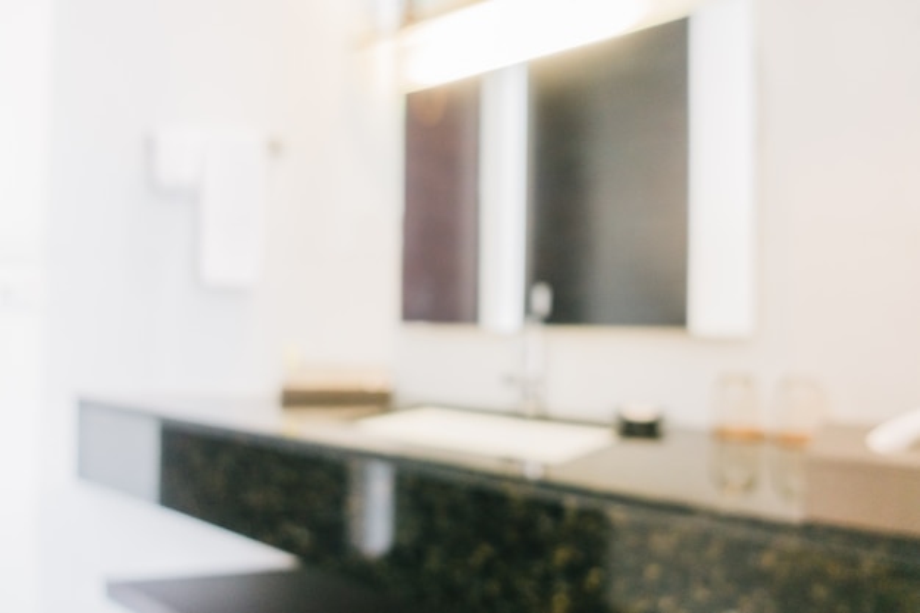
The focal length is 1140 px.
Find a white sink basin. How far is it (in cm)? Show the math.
Location: (490, 435)
Opposite edges: (357, 421), (607, 444)
Apparent size = √((607 - 357)² + (444 - 421)²) = 251 px
True size ≈ 49.9 cm
Distance = focal length × true size / apparent size = 1140 × 49.9 / 251 = 226.6 cm
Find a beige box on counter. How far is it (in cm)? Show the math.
Location: (861, 484)
Opposite edges: (809, 457), (919, 512)
Apparent size = √((919 - 809)² + (512 - 457)²) = 123 px
True size ≈ 16.6 cm
Distance = focal length × true size / apparent size = 1140 × 16.6 / 123 = 153.9 cm
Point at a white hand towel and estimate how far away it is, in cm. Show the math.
Location: (232, 209)
Opposite edges: (227, 287), (238, 131)
Apparent size = √((238 - 227)² + (287 - 131)²) = 156 px
True size ≈ 35.8 cm
Distance = focal length × true size / apparent size = 1140 × 35.8 / 156 = 261.6 cm
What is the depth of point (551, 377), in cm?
242.7
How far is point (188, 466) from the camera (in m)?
2.185
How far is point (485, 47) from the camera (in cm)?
256.9
